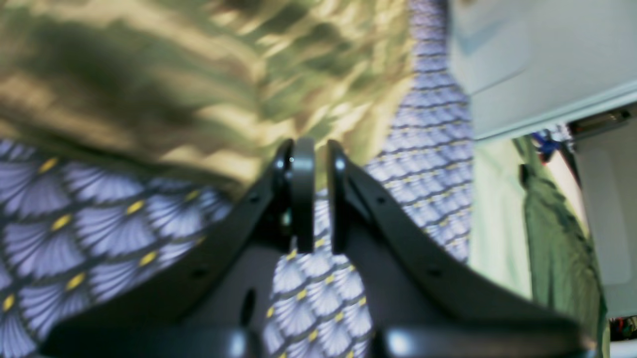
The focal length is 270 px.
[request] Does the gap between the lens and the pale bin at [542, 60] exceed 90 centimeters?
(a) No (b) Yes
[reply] a
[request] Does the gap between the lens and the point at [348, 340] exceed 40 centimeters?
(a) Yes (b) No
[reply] b
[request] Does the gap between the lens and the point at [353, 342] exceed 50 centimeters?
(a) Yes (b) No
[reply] b
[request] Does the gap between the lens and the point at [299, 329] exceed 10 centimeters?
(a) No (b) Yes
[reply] b
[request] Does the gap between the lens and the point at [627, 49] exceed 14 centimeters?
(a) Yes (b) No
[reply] a
